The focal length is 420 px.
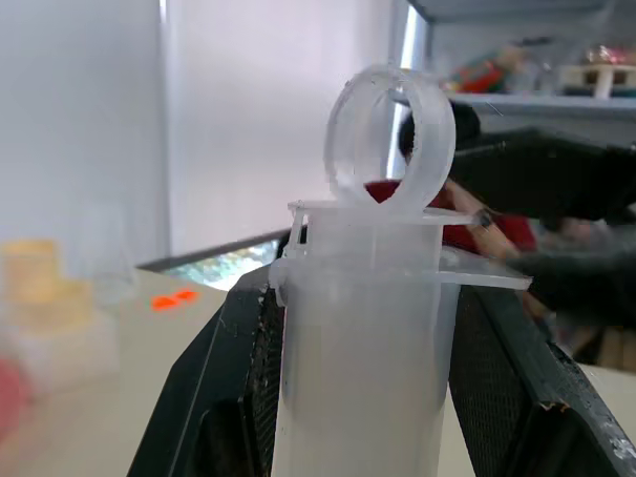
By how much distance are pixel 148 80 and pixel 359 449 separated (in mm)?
886

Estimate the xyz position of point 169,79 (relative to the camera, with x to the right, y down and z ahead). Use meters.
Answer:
(-0.309, -0.331, 0.860)

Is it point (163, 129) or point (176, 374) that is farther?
point (163, 129)

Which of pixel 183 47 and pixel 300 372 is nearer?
pixel 300 372

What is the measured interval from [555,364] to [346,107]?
60 millimetres

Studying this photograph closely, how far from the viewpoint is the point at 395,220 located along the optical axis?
0.264 ft

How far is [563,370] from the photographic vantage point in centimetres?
6.2

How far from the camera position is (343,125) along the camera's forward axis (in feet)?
0.282

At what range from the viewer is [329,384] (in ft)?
0.288

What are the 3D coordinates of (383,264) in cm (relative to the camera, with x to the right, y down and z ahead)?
(1.3, 0.5, 8.2)

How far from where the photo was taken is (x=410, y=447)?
0.289 feet

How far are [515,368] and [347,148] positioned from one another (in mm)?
52

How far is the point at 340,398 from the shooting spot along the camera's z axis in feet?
0.288

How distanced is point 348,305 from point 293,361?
0.021 m

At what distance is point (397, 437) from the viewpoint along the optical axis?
88 mm

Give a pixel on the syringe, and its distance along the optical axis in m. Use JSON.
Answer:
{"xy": [357, 346], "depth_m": 0.084}

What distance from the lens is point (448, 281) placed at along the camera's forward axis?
0.262ft

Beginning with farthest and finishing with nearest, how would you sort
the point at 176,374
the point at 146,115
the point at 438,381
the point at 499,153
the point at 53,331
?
1. the point at 146,115
2. the point at 53,331
3. the point at 499,153
4. the point at 438,381
5. the point at 176,374
